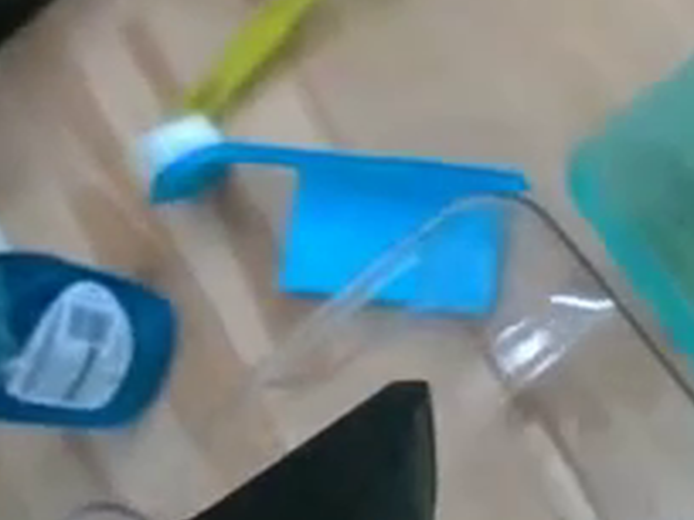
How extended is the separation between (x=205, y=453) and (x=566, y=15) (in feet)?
0.873

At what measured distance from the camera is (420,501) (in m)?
0.098

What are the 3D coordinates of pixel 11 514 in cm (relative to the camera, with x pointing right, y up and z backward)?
(-15.9, -12.6, -59.4)

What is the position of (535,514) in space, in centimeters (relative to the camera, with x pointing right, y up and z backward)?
(7.9, -10.7, -46.1)

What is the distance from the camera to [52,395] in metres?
0.519

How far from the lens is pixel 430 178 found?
19.82 inches

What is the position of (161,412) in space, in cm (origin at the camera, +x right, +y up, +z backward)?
(-8.5, -7.3, -56.5)

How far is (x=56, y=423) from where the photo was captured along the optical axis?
539 millimetres

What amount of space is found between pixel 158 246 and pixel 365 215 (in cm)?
12.3

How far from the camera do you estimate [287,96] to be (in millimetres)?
572

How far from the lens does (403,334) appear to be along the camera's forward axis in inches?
20.09

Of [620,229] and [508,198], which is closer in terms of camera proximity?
[620,229]

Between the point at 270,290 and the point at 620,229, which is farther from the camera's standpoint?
the point at 270,290

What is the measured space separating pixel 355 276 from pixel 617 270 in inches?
4.78

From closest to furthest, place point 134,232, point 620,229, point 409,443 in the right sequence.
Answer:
point 409,443, point 620,229, point 134,232

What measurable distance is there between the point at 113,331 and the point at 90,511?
0.322ft

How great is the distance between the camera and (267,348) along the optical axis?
0.544 m

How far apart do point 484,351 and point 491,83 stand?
12.7 centimetres

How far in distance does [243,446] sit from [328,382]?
51 mm

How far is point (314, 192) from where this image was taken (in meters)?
0.535

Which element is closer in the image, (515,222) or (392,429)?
(392,429)

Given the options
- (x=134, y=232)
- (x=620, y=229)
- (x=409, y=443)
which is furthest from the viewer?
(x=134, y=232)

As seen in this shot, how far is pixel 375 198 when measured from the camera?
518mm
